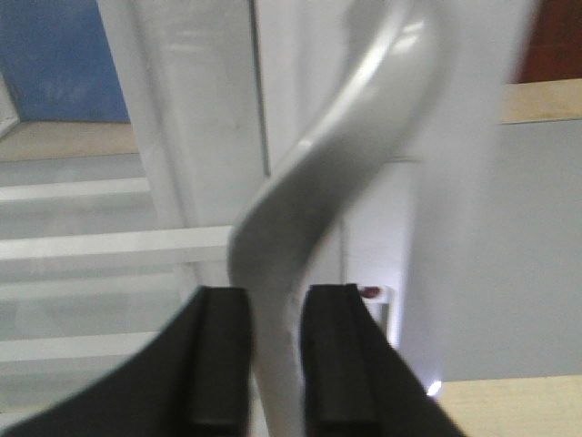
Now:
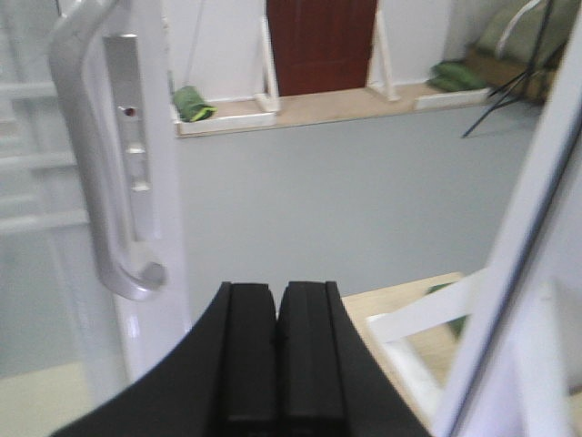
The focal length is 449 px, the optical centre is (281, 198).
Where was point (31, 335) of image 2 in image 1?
hidden
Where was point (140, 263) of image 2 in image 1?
out of view
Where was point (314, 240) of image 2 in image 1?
[517, 285]
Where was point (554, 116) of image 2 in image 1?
out of view
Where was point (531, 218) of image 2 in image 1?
out of view
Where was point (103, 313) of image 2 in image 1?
out of view
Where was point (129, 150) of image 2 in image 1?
hidden
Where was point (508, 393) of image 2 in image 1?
out of view
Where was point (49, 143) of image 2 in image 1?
hidden
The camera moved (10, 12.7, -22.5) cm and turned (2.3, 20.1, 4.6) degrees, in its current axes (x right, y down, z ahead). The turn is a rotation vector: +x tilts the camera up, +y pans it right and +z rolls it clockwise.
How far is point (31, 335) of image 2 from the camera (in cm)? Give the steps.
Match in image 1: hidden, so can't triangulate
Depth by eye ≈ 141.2 cm
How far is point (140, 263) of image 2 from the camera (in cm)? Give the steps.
Match in image 1: out of view, so can't triangulate
Depth by eye ≈ 47.8 cm
